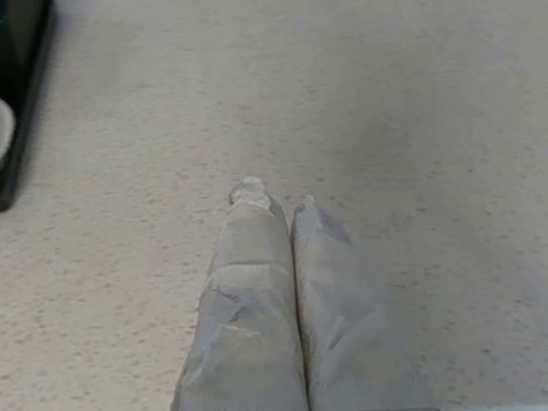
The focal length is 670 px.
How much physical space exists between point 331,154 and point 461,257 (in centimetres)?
9.5

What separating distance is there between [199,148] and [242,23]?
0.13 metres

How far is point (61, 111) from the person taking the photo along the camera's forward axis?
1.339ft

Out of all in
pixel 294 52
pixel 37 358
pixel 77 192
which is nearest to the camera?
pixel 37 358

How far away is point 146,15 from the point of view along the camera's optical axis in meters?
0.49

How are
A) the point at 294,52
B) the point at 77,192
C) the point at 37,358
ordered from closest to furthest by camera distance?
the point at 37,358, the point at 77,192, the point at 294,52

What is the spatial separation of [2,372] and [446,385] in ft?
0.63

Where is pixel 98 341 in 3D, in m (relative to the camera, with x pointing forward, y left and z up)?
(0.293, 0.080, -0.062)

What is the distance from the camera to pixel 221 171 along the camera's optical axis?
0.37 m

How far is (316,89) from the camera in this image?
0.42 m

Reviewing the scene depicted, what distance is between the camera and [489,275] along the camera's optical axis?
0.32 metres

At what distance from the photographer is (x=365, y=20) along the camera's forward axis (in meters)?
0.48

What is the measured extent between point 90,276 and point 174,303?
0.04 meters

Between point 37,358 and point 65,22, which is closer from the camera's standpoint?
point 37,358

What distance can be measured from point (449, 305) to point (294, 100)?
0.549 feet

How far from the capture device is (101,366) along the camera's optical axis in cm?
28.4

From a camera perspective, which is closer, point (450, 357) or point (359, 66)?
point (450, 357)

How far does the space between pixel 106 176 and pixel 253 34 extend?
161 millimetres

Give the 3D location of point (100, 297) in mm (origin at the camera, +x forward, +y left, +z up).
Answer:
(310, 83, -44)

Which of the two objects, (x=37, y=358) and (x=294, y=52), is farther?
(x=294, y=52)

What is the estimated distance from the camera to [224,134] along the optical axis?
393mm

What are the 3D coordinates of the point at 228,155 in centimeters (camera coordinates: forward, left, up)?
(38.1, 2.7, 2.7)

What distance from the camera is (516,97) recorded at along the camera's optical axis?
16.57 inches
